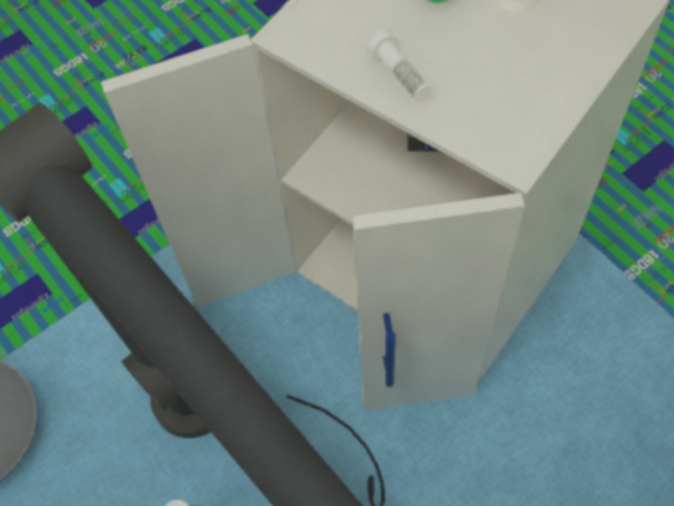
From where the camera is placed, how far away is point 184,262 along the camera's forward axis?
1.203 metres

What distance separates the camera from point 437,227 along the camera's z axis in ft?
2.675

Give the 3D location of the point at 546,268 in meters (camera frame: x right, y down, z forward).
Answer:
(0.287, 0.021, 1.225)

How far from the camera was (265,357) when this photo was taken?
1.285m

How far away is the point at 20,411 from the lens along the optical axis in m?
1.250

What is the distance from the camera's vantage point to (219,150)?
1.029 m

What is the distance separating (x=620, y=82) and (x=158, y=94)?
47.2 cm

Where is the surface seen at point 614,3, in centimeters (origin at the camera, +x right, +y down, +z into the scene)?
(28.1, -25.2, 90.9)

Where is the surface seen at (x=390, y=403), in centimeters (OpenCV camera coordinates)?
(7.3, 20.5, 122.4)

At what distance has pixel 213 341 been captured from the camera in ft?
2.706

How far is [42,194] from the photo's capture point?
840 millimetres

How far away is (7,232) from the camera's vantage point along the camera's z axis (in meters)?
2.151

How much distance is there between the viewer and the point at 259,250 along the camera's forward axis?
1.253m

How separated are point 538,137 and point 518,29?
13.2 cm
